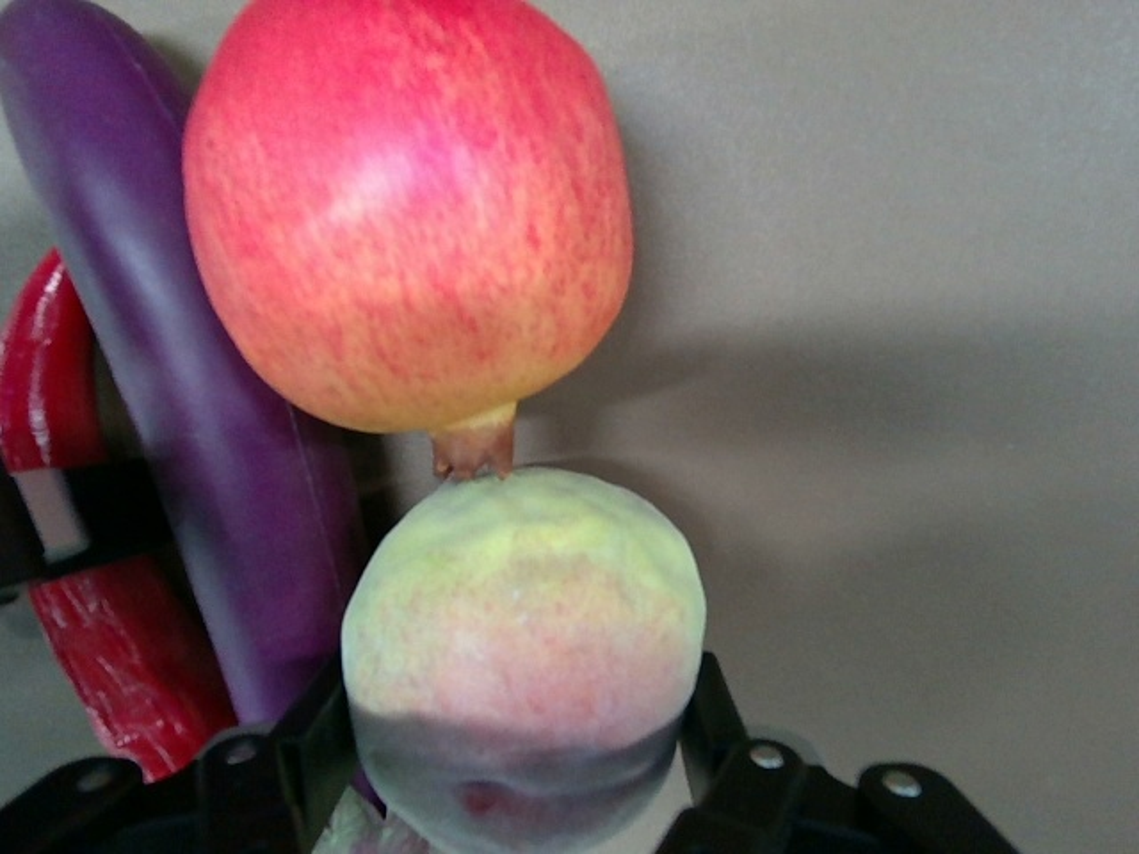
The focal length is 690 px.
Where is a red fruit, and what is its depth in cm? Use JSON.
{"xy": [404, 212], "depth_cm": 8.9}
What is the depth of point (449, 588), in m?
0.111
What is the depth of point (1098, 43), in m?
0.139
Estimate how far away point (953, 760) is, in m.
0.171
